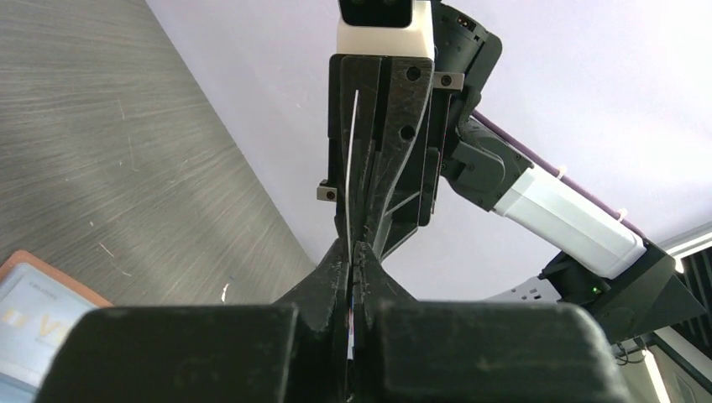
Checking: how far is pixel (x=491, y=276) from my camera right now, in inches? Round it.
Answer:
30 inches
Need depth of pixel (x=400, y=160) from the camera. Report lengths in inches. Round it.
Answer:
7 inches
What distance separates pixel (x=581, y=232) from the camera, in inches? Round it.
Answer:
14 inches
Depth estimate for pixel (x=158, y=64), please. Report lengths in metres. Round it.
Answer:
0.52 metres
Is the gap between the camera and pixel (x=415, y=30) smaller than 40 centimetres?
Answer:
Yes
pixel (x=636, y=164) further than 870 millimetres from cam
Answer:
No
